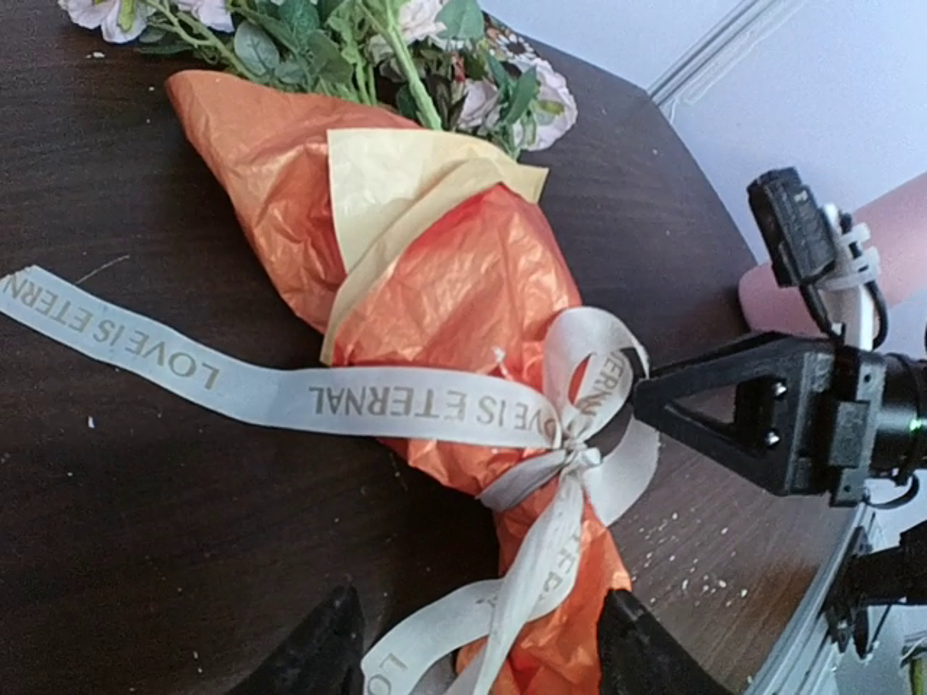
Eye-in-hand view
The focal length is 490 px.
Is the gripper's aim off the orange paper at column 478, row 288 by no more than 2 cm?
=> no
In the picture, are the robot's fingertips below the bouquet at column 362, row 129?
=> yes
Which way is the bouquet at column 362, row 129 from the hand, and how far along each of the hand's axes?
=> 5 cm to the left, 10 cm up and 14 cm forward
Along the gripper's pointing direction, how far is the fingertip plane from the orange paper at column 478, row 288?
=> roughly 12 cm
